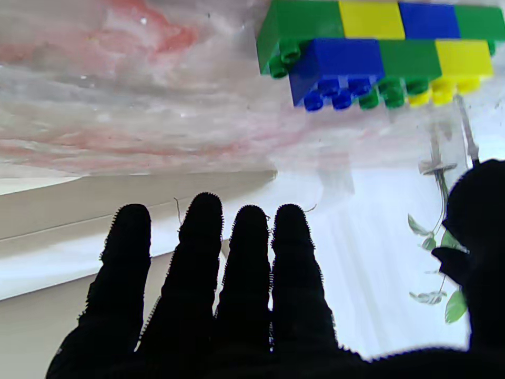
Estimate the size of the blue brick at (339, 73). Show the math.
Physical size ≈ 4.3 cm
Edge pixels: (289, 76), (383, 71)
Size in pixels = sqrt((383 - 289)^2 + (76 - 71)^2) = 94 px
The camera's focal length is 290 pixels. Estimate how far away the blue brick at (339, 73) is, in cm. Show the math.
Depth = focal length * physical size / size in pixels = 290 * 4.3 / 94 = 13.3 cm
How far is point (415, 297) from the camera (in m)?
0.729
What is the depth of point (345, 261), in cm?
64.4
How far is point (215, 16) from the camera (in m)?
0.134
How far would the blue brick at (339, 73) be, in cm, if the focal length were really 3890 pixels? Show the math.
Depth = focal length * physical size / size in pixels = 3890 * 4.3 / 94 = 177.9 cm
